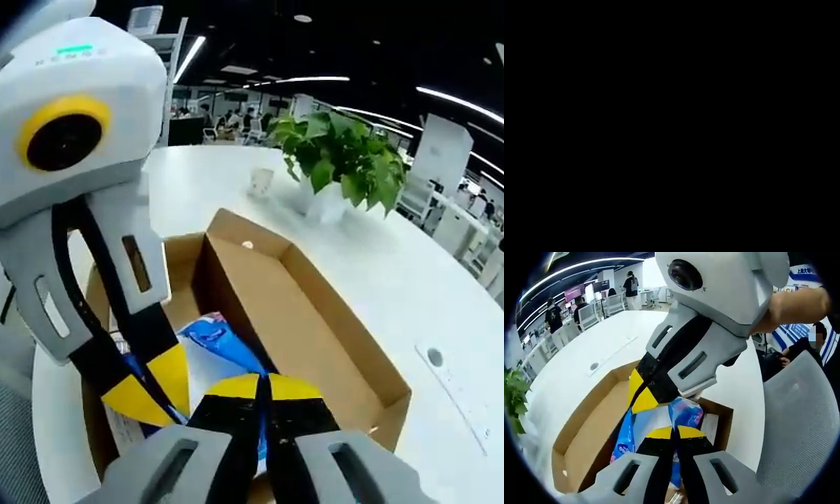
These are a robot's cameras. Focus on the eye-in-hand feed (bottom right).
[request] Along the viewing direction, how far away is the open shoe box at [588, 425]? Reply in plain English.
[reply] About 18.2 cm.
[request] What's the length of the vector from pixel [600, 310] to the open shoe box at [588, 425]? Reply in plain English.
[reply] 420.3 cm
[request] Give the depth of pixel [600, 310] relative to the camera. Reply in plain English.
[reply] 262.3 cm, roughly.
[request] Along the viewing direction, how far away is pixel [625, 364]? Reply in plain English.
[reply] Roughly 23.2 cm from the viewpoint.
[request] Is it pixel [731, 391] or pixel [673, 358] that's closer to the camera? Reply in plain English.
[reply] The nearer one is pixel [673, 358].
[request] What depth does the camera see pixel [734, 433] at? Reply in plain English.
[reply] I'd say 21.1 cm.
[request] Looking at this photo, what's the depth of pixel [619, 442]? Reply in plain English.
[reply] It's roughly 9.7 cm from the lens.
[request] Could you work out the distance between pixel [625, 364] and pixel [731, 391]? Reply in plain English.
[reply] Straight line: 29.1 cm.
